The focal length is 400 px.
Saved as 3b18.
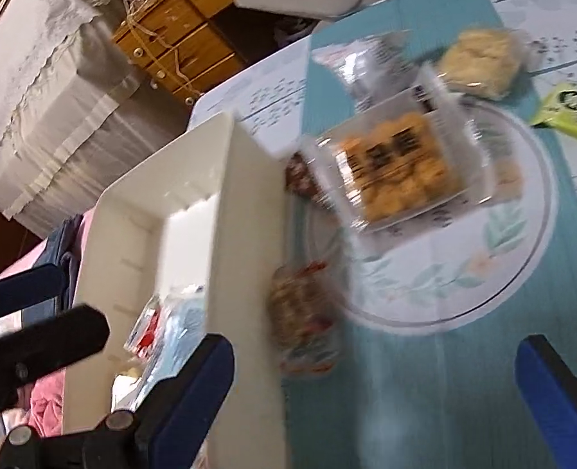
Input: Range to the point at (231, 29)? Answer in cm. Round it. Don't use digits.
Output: one hundred twenty-one centimetres
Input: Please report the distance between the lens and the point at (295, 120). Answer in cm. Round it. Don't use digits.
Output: forty-one centimetres
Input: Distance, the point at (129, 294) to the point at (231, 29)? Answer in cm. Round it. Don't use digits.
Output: one hundred eight centimetres
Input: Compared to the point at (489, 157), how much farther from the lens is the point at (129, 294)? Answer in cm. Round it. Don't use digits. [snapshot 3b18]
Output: nineteen centimetres
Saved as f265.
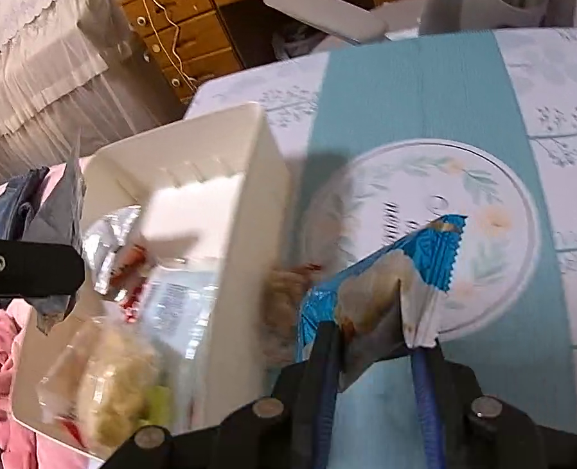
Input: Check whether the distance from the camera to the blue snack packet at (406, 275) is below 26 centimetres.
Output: yes
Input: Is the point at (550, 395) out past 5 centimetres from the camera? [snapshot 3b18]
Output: yes
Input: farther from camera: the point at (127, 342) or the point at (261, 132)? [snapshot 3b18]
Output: the point at (261, 132)
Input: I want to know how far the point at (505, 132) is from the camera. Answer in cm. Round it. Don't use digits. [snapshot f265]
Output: thirty-three centimetres
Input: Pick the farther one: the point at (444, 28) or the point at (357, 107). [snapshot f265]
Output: the point at (444, 28)
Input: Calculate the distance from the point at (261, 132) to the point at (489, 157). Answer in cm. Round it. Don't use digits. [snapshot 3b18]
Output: twenty-six centimetres
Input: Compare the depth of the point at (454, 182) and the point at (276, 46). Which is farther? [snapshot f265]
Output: the point at (276, 46)
